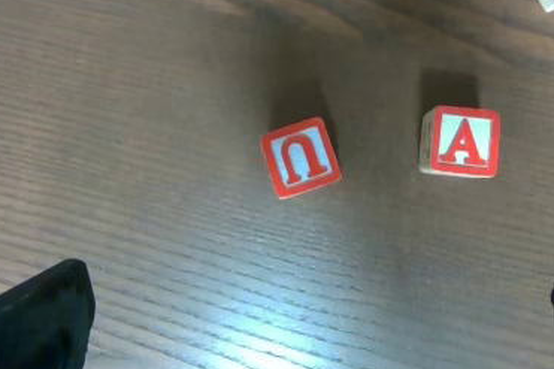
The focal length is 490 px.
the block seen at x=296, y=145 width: 29 mm
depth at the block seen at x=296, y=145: 219 mm
